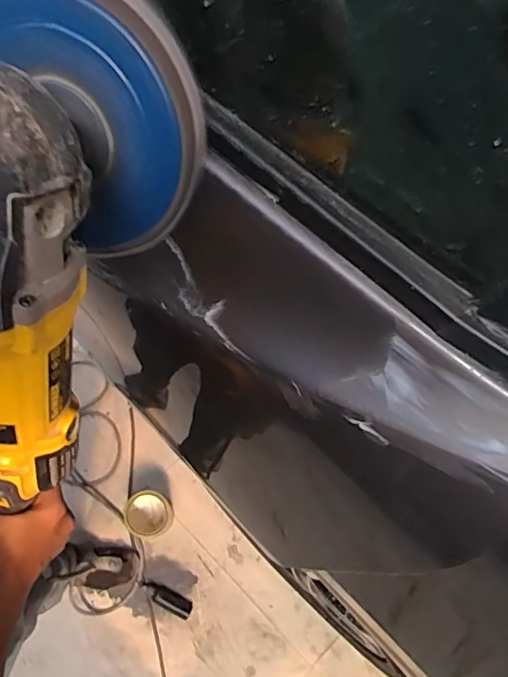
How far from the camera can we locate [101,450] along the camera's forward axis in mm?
1395

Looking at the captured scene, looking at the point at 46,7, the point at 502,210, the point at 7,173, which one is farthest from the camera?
the point at 46,7

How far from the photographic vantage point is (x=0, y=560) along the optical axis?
408 millimetres

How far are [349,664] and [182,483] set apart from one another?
1.996ft

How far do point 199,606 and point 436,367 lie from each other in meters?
1.199

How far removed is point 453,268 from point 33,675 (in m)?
1.452

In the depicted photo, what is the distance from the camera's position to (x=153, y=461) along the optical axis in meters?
1.377

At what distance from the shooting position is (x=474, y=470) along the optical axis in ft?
0.991

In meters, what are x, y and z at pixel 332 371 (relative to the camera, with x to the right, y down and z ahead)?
(0.050, 0.022, 0.345)

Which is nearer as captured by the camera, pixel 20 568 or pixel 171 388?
pixel 20 568

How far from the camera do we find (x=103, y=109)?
12.99 inches

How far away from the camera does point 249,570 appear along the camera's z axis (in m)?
1.312

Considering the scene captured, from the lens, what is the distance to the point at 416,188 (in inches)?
11.47

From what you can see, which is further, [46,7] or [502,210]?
[46,7]

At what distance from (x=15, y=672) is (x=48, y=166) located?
4.832 ft

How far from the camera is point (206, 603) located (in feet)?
4.211

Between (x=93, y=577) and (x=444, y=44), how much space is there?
1.304 metres

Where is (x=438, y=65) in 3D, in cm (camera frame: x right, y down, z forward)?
(8.2, -12.1, 25.6)

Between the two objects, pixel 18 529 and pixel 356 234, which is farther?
pixel 18 529

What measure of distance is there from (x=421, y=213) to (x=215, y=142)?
13.1 cm

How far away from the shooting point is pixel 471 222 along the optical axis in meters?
0.284

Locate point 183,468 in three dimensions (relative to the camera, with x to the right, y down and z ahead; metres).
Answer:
(-0.188, 0.345, 1.371)

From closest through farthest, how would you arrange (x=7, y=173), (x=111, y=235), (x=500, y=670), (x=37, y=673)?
1. (x=7, y=173)
2. (x=111, y=235)
3. (x=500, y=670)
4. (x=37, y=673)
